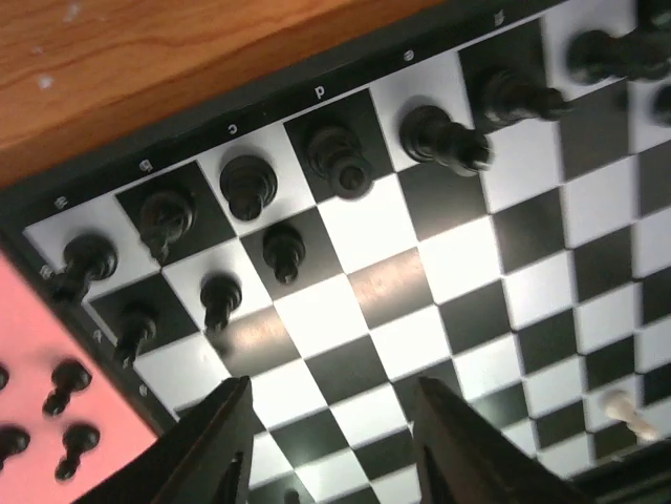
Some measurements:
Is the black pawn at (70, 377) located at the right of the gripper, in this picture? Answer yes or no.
no
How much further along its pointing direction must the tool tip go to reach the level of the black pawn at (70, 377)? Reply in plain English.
That'd be 0.062 m.
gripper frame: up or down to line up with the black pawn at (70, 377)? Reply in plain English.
It's down.
